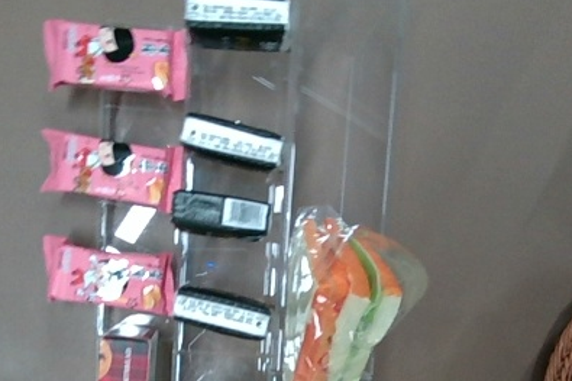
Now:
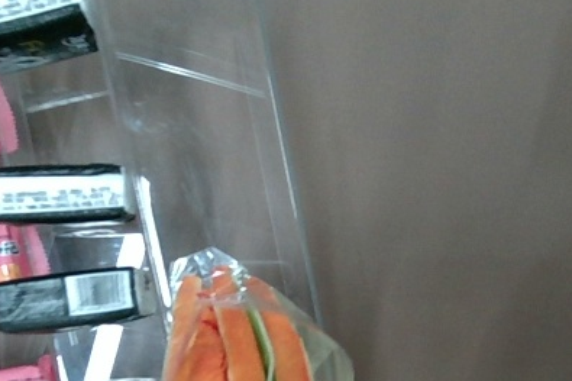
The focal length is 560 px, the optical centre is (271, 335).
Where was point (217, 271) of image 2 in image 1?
[328, 220]
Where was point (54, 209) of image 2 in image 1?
[231, 151]
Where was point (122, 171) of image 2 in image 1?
[282, 140]
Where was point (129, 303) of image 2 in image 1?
[263, 226]
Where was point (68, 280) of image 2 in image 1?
[227, 200]
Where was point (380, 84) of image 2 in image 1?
[444, 125]
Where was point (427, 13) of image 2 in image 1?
[490, 85]
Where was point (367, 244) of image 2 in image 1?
[404, 237]
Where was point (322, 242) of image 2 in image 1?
[372, 227]
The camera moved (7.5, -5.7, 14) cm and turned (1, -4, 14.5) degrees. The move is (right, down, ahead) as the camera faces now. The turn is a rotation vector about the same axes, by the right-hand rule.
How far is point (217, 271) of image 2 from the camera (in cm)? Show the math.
Match in image 1: (328, 220)
Lens distortion: small
Without the rotation = (328, 220) rotated by (-1, 4, -14.5) degrees = (337, 214)
Shift in x = 337 − 217 = 120 px
Pixels from centre = 337 − 271 = 66 px
Depth = (focal length × move right − pixels from centre × move ahead) ÷ shift = (560 × 7.5 − 66 × 14) ÷ 120 = (4200 − 924) ÷ 120 = 3276 ÷ 120 = 27.3 cm
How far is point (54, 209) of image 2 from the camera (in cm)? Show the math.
Match in image 1: (231, 151)
Lens distortion: small
Without the rotation = (231, 151) rotated by (-1, 4, -14.5) degrees = (227, 173)
Shift in x = 227 − 54 = 173 px
Pixels from centre = 227 − 271 = -44 px
Depth = (focal length × move right − pixels from centre × move ahead) ÷ shift = (560 × 7.5 − (-44) × 14) ÷ 173 = (4200 − (-616)) ÷ 173 = 4816 ÷ 173 = 27.8 cm
